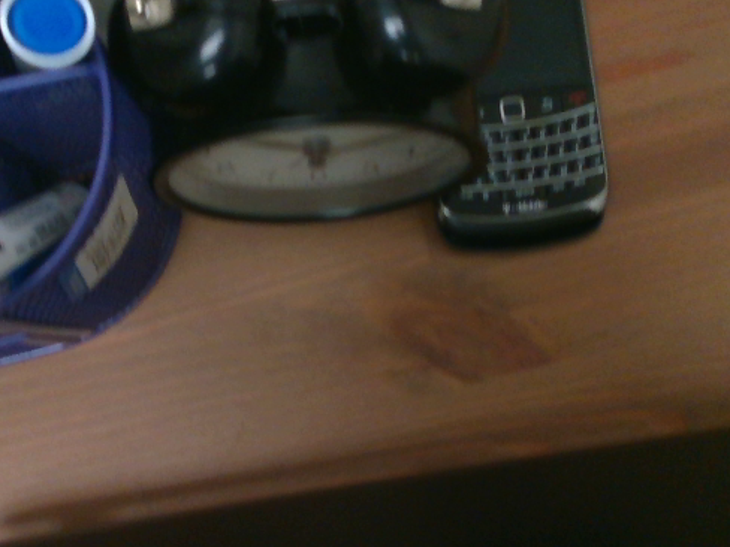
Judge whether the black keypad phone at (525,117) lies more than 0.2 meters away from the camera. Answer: Yep
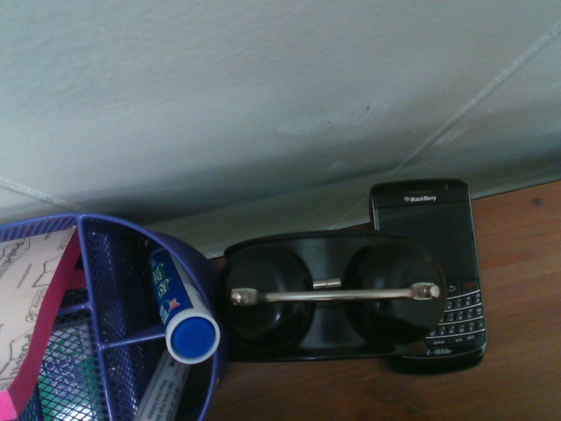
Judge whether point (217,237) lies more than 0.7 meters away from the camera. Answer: Nope
